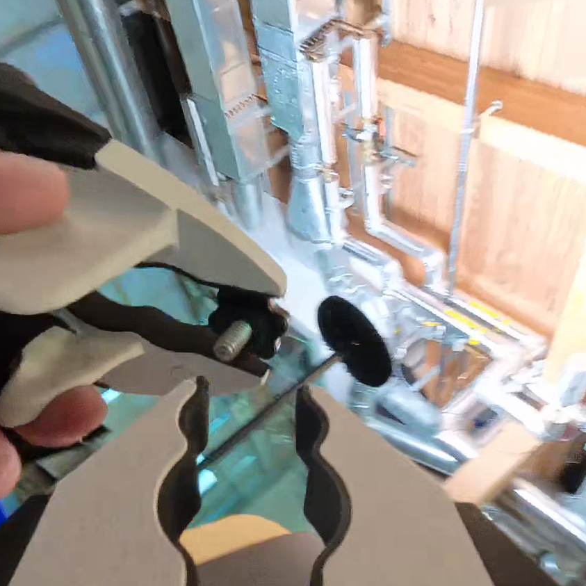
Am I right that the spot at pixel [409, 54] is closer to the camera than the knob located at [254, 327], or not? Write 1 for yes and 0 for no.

0

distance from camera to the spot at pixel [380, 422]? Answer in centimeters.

Around 404.2 centimeters

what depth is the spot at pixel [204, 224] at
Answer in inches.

Around 5.7 inches

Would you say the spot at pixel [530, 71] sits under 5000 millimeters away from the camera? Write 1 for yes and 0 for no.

1

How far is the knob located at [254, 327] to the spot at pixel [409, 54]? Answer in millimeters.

Around 3494 millimeters

